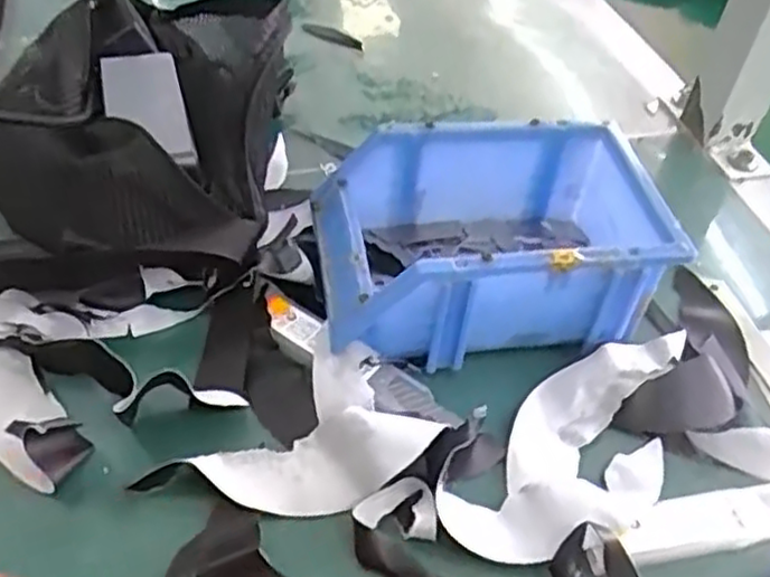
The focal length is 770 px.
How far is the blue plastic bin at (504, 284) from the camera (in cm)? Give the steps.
Opposite edges: (317, 245), (694, 245)
Actual span ~ 20.7 cm
Span in the image = 694 - 317 = 377 px
Depth = focal length * actual span / span in the image = 770 * 20.7 / 377 = 42.3 cm
